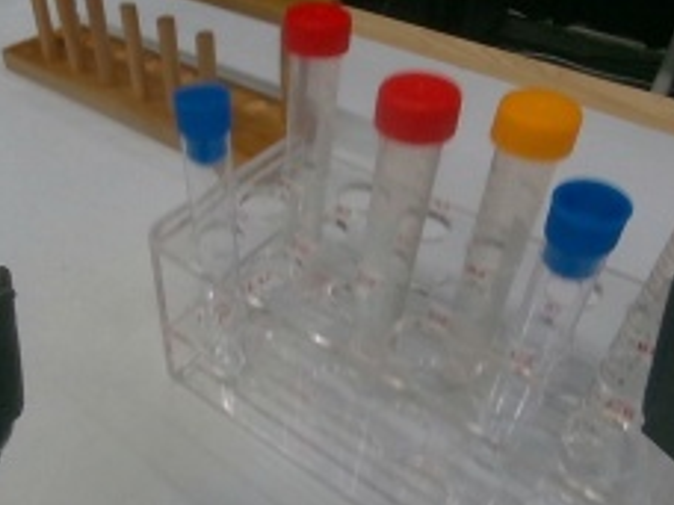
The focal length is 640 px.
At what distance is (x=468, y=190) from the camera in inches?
14.07

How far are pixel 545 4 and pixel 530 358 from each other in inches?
89.79

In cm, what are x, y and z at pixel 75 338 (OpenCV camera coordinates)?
(-10.8, 3.5, 25.5)

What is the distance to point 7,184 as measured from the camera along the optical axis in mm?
332

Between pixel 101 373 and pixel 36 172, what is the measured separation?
157 mm

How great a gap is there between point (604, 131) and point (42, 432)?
1.181ft

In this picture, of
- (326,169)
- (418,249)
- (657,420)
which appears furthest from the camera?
(326,169)

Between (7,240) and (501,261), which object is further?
(7,240)

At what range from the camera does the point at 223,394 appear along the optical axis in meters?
0.237

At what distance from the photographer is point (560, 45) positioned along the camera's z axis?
210.1 cm

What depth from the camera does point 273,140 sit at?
0.357m

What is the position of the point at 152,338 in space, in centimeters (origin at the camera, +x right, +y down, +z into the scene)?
(-7.6, 3.5, 25.8)

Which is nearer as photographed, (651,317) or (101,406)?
(651,317)

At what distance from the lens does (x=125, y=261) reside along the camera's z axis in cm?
29.3

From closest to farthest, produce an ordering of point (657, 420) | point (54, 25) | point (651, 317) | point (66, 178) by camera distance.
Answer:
1. point (657, 420)
2. point (651, 317)
3. point (66, 178)
4. point (54, 25)

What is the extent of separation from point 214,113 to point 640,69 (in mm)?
2092

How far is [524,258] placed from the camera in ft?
0.646

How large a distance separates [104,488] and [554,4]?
230.6 cm

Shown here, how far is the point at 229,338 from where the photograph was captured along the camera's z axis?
223 mm

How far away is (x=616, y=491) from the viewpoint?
0.146 metres

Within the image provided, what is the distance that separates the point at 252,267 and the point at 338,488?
0.268ft

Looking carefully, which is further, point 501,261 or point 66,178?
point 66,178

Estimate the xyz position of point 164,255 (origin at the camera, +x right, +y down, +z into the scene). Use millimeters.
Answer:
(-54, 1, 195)
